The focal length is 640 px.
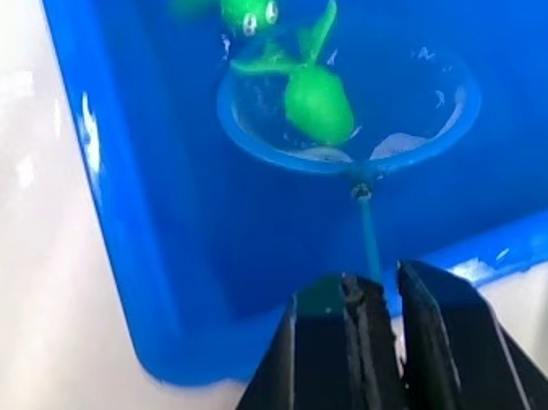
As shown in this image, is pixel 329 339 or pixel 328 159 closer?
pixel 329 339

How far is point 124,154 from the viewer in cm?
13.7

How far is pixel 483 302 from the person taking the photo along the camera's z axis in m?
0.073

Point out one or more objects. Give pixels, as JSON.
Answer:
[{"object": "net", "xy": [351, 111]}]

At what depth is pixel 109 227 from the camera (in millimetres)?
128

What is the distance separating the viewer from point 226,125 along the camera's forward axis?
174mm

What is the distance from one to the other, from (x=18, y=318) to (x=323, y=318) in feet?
0.577

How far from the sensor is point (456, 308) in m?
0.072

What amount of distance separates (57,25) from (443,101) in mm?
110

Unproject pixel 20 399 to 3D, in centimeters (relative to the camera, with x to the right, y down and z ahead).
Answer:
(-8.2, 6.4, 21.2)

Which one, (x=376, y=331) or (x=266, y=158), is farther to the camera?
(x=266, y=158)

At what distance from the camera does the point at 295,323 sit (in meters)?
0.073

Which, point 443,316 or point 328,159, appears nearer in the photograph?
point 443,316

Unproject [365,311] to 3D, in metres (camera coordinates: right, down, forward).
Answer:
(0.011, 0.013, 0.076)

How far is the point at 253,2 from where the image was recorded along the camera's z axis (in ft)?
0.650

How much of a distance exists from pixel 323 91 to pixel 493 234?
2.69 inches

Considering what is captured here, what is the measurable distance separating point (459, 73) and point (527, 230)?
8.6 cm

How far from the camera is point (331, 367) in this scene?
65 mm
